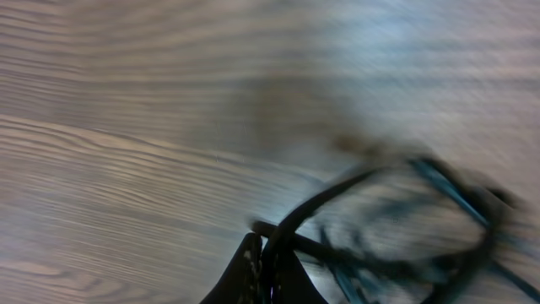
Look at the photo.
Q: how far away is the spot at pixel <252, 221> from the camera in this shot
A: 24.1cm
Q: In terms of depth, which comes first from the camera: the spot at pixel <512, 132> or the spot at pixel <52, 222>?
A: The spot at pixel <512, 132>
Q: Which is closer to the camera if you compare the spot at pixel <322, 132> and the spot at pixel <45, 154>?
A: The spot at pixel <322, 132>
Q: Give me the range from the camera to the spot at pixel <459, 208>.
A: 21.4cm
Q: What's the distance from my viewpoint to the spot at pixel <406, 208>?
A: 21.9cm
